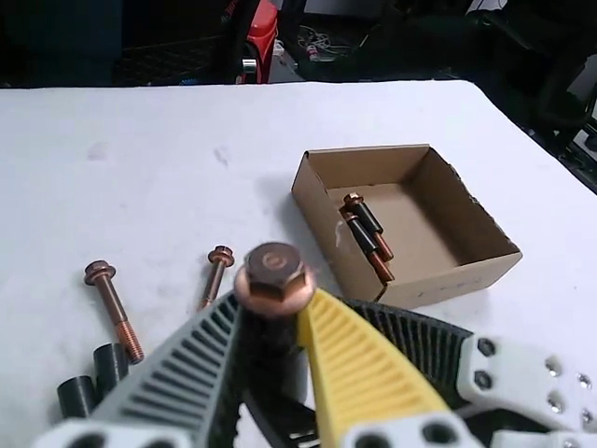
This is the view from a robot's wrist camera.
Question: Looking at this photo, would you say the spot at x=497, y=419 is nearer to the camera than the spot at x=477, y=31? (yes/no)
Answer: yes

Question: Estimate how far from the lens the spot at x=210, y=273 is. Measure in cm.
Answer: 31.1

Question: Okay, the spot at x=160, y=172 versus the spot at x=550, y=91: which one's closer to the camera?
Answer: spot at x=160, y=172

Question: Can you tell how far the spot at x=390, y=44 is from the camera in cm?
Answer: 179.7

Question: Less than 20 cm from the camera: is that where the spot at x=82, y=265 is? (yes/no)
Answer: no

Question: How long would a straight line from the spot at x=160, y=172 to the spot at x=477, y=31 be in cm?
Answer: 169.6

